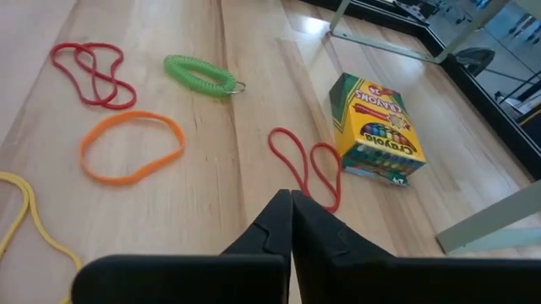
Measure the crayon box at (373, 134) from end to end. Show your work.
Physical span ≈ 11.6 cm
Edge pixels: (350, 74), (391, 182)
Apparent span = √((391 − 350)² + (182 − 74)²) = 116 px
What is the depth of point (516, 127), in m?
0.374
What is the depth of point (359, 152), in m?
0.229
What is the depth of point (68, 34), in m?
0.221
